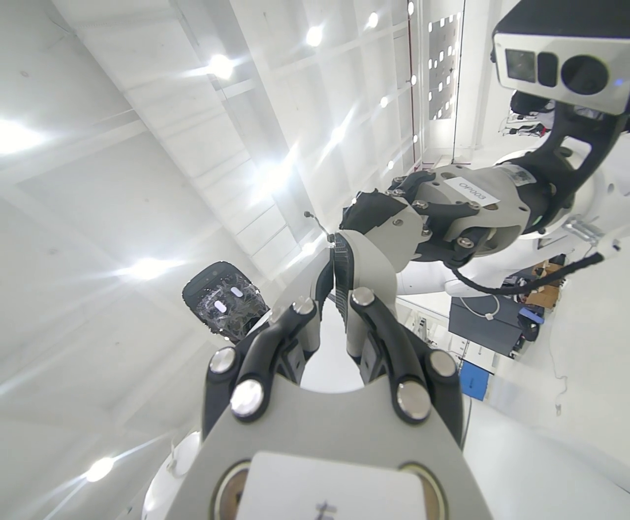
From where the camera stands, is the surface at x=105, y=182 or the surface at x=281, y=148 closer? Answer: It looks like the surface at x=105, y=182 is nearer.
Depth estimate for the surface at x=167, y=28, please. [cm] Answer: Around 316 cm.
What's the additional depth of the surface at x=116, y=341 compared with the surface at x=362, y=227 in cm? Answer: Around 345 cm deeper.
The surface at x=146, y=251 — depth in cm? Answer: Its depth is about 366 cm.
